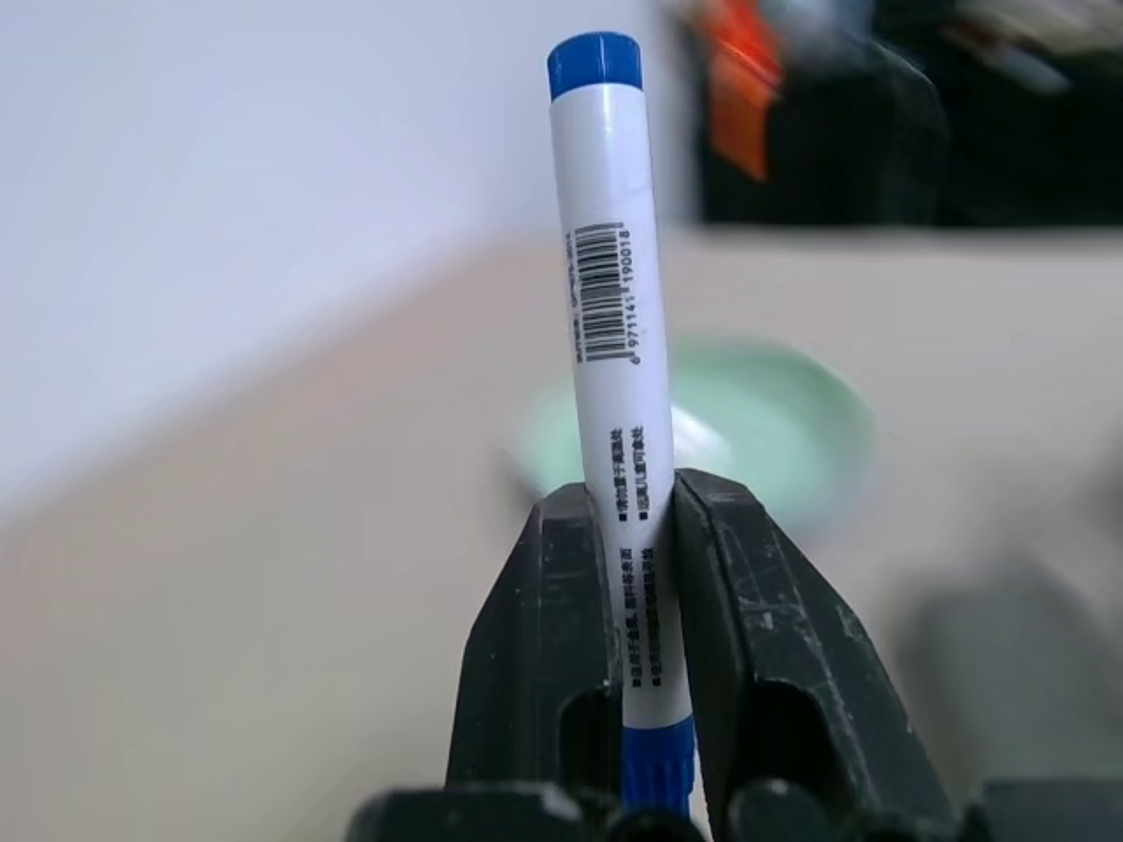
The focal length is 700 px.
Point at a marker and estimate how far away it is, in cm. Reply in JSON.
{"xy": [599, 109], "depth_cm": 9.1}
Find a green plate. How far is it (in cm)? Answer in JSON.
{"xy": [765, 420], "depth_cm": 39.5}
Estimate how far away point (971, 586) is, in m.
0.29
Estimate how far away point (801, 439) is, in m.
0.38
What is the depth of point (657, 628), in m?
0.09
